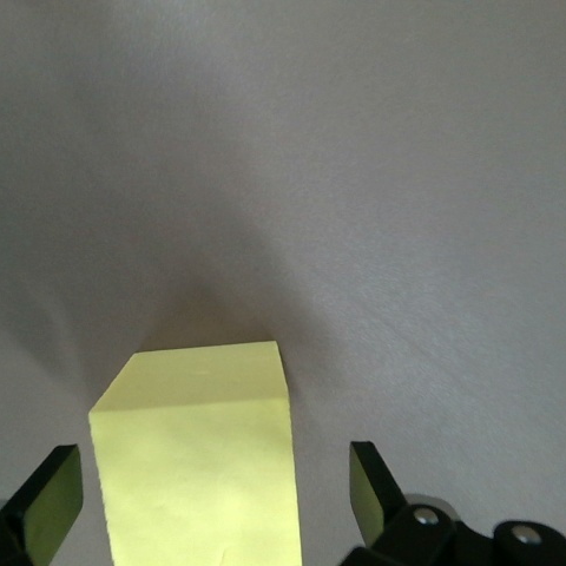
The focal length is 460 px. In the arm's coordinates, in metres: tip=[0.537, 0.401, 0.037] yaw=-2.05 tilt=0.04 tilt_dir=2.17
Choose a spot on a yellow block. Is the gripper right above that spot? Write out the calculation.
Yellow block: at (198, 454)
Where the gripper would land: (215, 450)
Gap right in the picture ≈ -0.004 m
Gap up in the picture ≈ 0.007 m
Picture right, in the arm's axes = (cos(yaw), sin(yaw)) = (cos(-2.05), sin(-2.05)) = (-0.461, -0.887)
Picture up, in the arm's axes = (-sin(yaw), cos(yaw)) = (0.887, -0.461)
Move = gap right × picture right + gap up × picture up = -0.004 × (-0.461, -0.887) + 0.007 × (0.887, -0.461) = (0.008, 0.000) m
Target = tip + move = (0.537, 0.401) + (0.008, 0.000) = (0.545, 0.401) m
Length of the move = √(0.008² + 0.000²) = 0.008 m
Lined up (within 0.02 m)? 0.008 < 0.02, so yes
